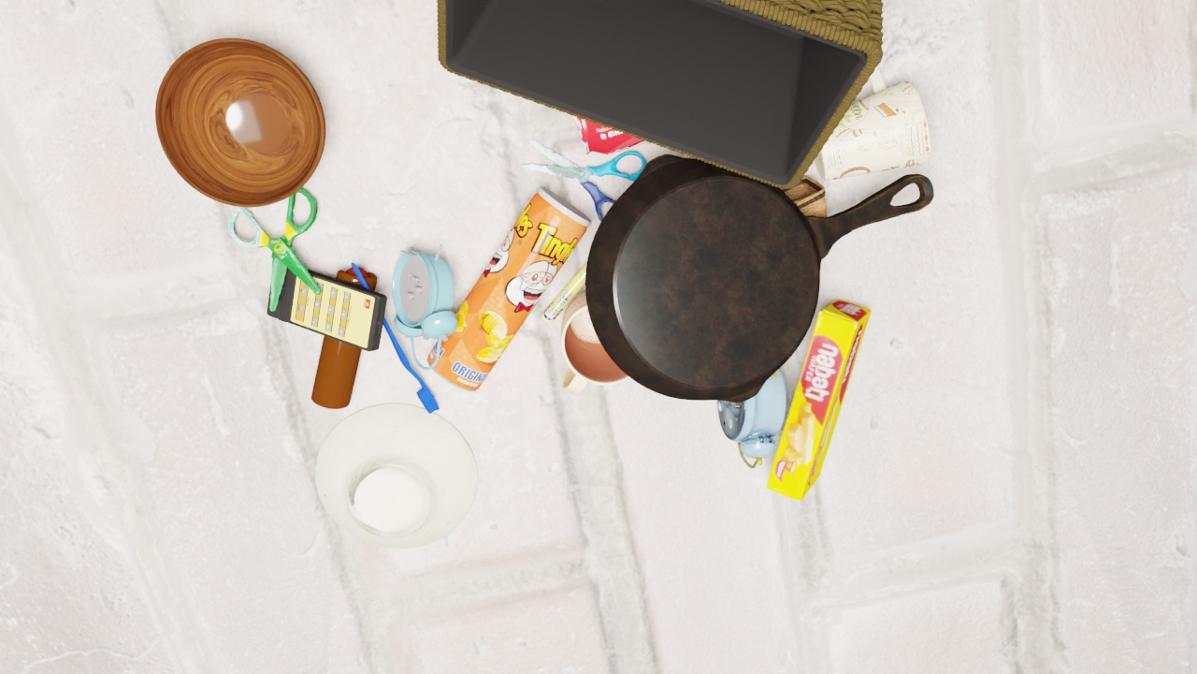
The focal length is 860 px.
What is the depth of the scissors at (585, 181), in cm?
85.9
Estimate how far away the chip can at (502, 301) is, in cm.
86.5
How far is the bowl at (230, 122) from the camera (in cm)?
79.8
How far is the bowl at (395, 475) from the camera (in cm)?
92.3
